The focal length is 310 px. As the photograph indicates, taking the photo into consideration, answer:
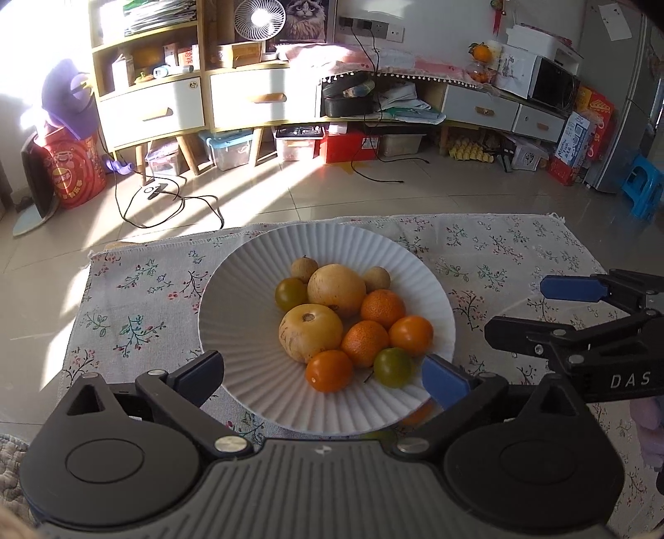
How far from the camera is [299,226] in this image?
30.8cm

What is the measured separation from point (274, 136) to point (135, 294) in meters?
0.958

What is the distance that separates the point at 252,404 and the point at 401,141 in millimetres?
1268

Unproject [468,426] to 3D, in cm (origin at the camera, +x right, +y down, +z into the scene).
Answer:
(3.6, 3.6, 6.5)

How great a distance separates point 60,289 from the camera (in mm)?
680

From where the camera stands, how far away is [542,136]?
1241 mm

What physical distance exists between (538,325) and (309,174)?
1.066m

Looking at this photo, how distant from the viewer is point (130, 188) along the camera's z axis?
38.82 inches

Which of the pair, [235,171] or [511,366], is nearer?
[511,366]

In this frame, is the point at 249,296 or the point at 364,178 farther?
the point at 364,178

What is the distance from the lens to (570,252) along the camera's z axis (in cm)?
39.2

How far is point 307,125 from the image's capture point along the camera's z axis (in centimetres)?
104.8

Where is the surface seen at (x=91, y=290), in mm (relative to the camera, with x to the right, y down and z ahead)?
(-260, 7, 278)

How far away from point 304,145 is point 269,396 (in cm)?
110.4

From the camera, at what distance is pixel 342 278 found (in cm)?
25.1

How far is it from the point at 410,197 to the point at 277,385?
964 mm

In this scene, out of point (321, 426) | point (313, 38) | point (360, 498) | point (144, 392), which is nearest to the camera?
point (360, 498)

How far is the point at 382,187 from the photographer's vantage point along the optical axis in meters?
1.061

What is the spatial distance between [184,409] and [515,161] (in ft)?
5.808

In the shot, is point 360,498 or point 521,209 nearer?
point 360,498

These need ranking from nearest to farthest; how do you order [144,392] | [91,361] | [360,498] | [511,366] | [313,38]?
[360,498] → [144,392] → [91,361] → [511,366] → [313,38]

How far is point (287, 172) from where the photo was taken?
109.7 cm

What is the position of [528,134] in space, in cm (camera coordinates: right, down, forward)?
(108.4, -78.9, 121.9)
